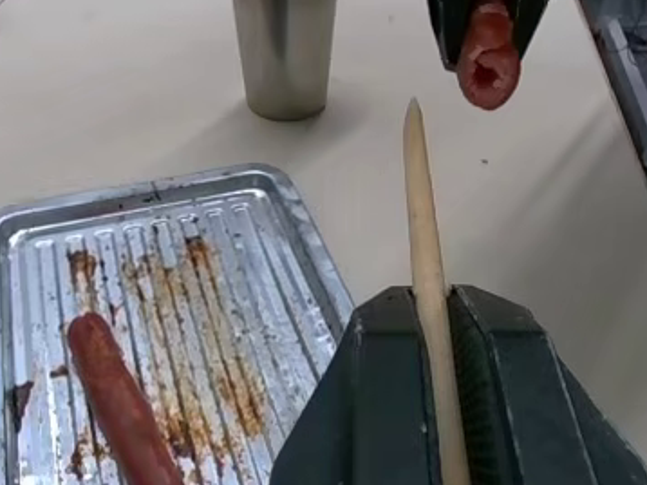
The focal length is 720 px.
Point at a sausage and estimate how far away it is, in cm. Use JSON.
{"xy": [121, 413], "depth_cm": 24.6}
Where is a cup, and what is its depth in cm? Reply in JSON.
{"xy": [282, 6], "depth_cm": 37.7}
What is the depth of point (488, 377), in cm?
7.2
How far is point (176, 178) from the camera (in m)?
0.355
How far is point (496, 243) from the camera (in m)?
0.350
